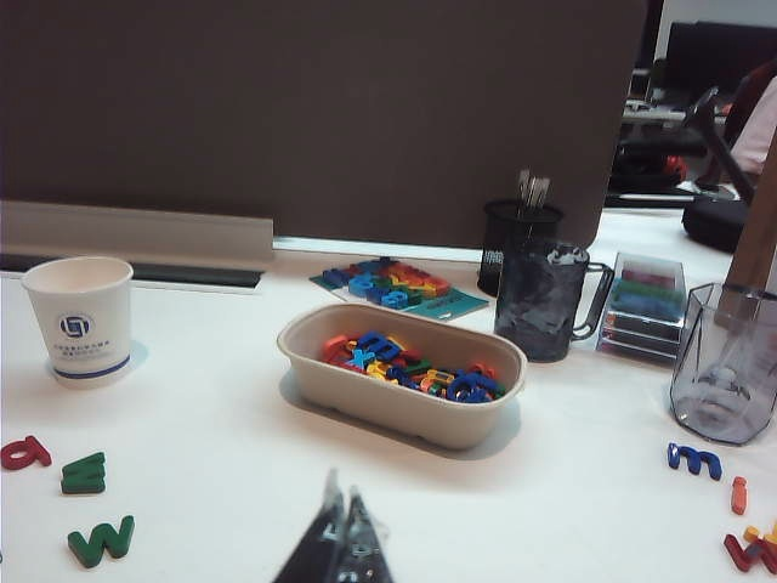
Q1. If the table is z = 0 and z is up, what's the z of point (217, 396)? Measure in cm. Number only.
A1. 0.0

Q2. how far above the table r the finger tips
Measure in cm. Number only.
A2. 18.1

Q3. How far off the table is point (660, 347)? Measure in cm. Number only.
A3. 1.5

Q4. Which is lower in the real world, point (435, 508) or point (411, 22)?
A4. point (435, 508)

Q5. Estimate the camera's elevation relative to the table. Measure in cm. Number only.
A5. 25.4

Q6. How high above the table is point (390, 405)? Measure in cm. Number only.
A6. 3.0

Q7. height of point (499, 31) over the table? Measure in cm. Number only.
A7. 28.0

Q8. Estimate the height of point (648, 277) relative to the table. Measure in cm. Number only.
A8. 4.1

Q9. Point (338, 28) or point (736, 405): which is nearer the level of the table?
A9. point (736, 405)

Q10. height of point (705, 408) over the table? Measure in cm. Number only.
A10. 2.4

